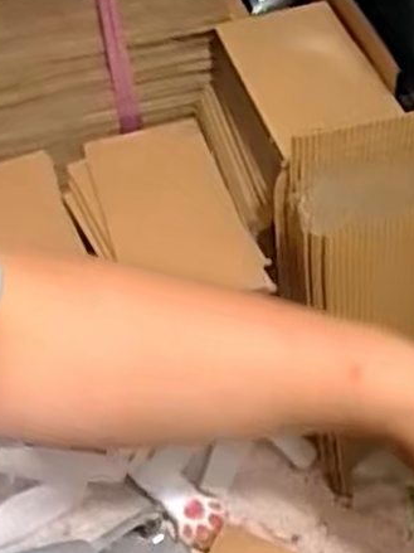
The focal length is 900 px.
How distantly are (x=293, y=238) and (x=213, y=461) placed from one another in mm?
184

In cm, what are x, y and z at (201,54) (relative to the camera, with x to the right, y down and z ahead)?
(-0.4, -15.5, 62.4)

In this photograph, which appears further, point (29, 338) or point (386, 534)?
point (386, 534)

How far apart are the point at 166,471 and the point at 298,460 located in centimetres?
8.9

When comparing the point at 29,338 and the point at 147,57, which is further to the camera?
the point at 147,57

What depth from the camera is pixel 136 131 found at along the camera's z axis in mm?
637

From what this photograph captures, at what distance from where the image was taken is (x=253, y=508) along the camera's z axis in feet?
1.978

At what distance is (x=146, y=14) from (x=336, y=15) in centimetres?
12.6

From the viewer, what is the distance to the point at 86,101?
617 mm

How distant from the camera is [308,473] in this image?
2.007ft

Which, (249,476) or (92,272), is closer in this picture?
(92,272)

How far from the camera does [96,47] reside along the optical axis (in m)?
0.585

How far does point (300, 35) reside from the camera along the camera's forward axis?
1.973ft

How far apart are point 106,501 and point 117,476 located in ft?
0.059

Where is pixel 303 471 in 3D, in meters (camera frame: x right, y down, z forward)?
(0.064, 0.129, 0.613)

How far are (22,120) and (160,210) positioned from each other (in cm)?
12.6

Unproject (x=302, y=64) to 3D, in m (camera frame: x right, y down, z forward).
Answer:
(0.066, -0.146, 0.616)

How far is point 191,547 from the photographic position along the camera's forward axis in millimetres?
580

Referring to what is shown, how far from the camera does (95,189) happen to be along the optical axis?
0.593m

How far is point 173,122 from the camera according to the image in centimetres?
64.7

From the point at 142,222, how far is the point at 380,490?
0.770ft
